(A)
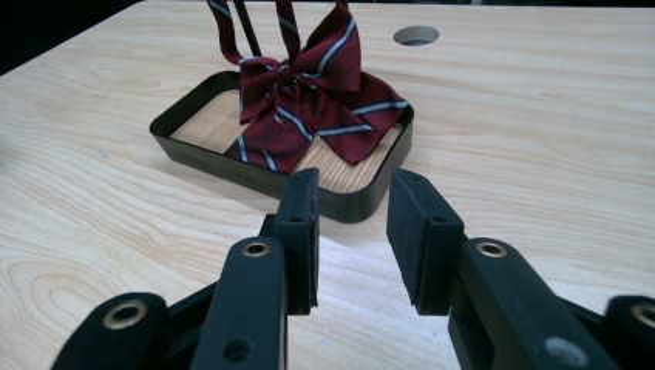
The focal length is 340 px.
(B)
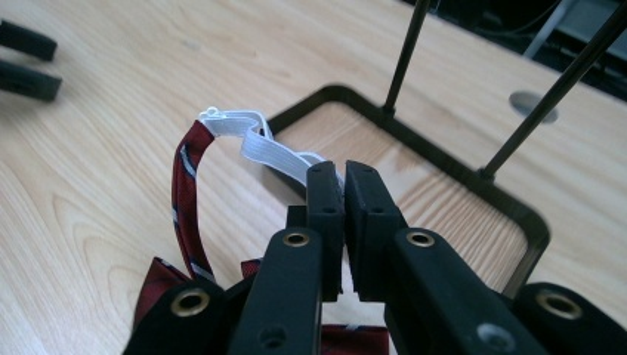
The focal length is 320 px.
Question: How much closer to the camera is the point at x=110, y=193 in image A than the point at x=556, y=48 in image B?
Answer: 1311 mm

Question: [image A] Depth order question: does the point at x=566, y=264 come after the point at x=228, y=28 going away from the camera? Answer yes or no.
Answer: no

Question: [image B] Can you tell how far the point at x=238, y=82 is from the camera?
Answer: ~315 mm

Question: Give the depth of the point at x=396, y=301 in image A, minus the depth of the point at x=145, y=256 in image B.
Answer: -28 mm

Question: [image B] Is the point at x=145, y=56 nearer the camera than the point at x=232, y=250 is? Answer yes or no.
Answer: no

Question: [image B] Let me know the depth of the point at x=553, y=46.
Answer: ~1591 mm

